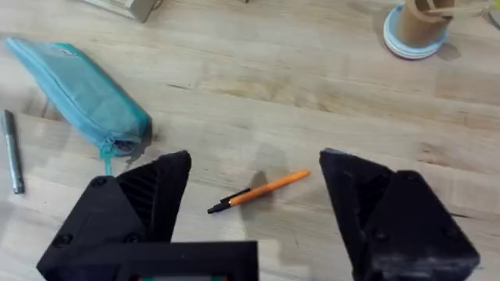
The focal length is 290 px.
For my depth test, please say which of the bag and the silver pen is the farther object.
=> silver pen
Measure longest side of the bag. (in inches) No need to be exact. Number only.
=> 8
